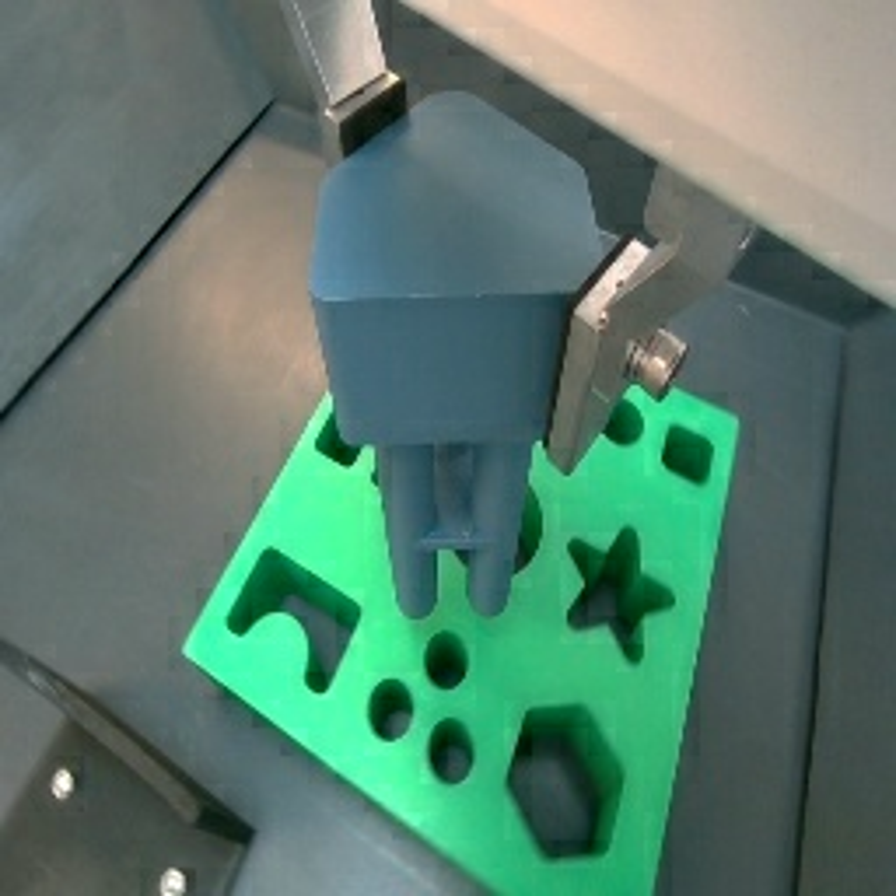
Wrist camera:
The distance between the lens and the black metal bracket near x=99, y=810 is 27.5 cm.
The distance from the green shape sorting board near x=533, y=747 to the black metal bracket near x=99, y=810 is 22.4 cm.
